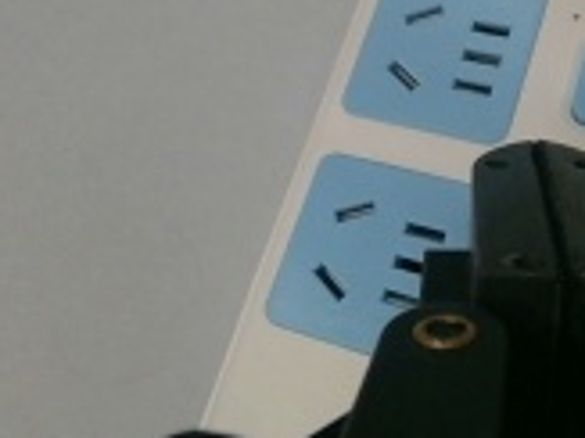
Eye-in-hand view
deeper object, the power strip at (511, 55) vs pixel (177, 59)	pixel (177, 59)
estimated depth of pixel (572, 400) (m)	0.072
